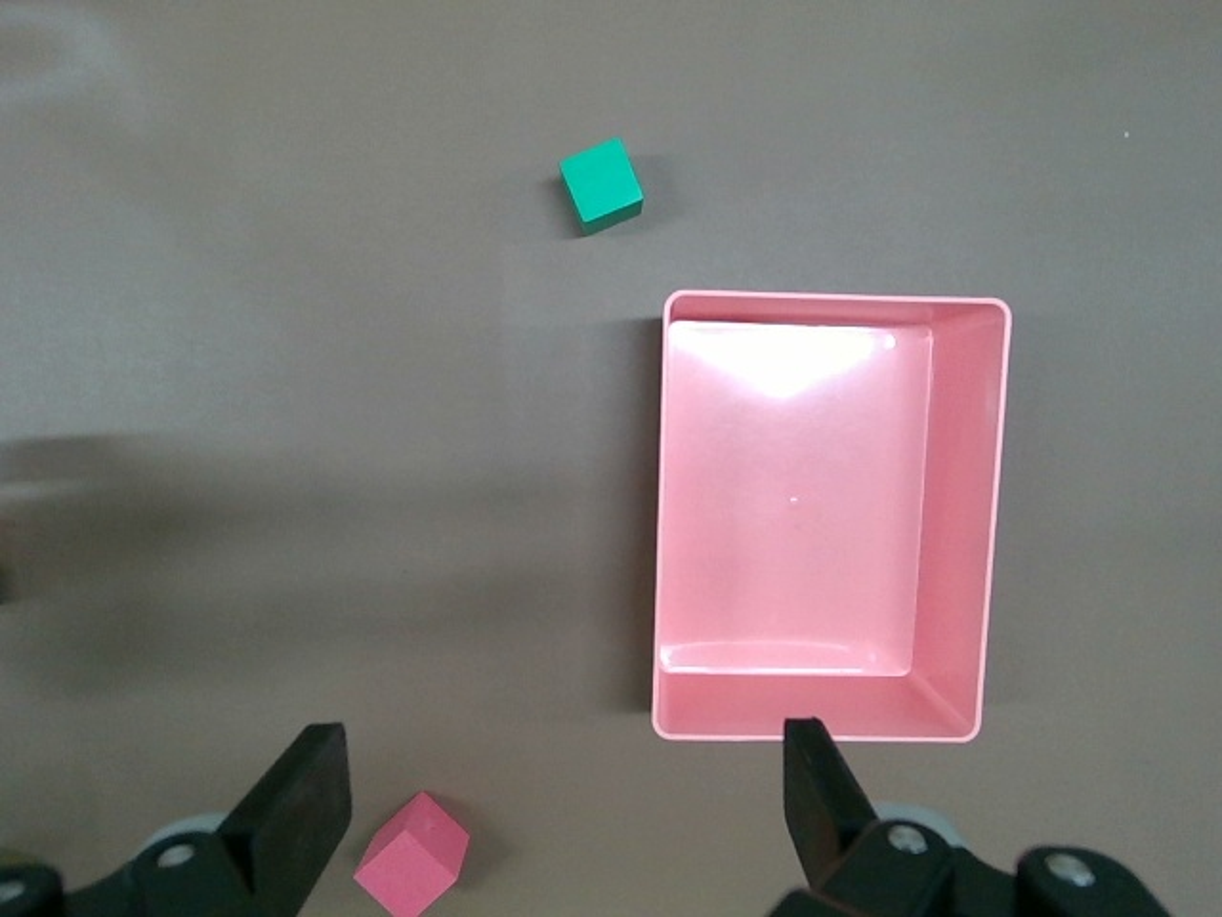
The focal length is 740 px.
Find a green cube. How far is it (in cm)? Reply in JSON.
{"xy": [600, 180], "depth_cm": 55.4}
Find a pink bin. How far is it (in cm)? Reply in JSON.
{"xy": [833, 421], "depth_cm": 61.5}
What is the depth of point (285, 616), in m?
0.63
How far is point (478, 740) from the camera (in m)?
0.64
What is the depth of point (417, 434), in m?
0.62
